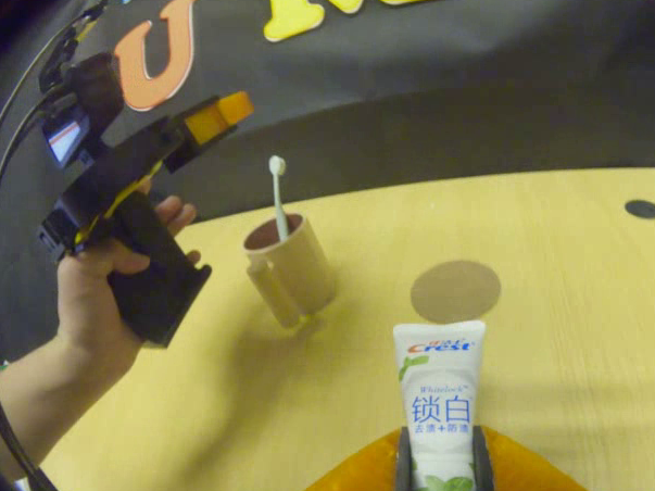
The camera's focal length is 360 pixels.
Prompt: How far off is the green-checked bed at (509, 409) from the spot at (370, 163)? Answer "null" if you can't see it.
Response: null

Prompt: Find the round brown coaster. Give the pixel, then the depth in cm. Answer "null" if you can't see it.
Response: (454, 291), 34.9 centimetres

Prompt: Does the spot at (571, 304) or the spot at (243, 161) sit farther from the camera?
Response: The spot at (243, 161).

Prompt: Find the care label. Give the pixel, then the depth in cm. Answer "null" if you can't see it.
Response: null

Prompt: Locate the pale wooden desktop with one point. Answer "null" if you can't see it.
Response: (641, 368)

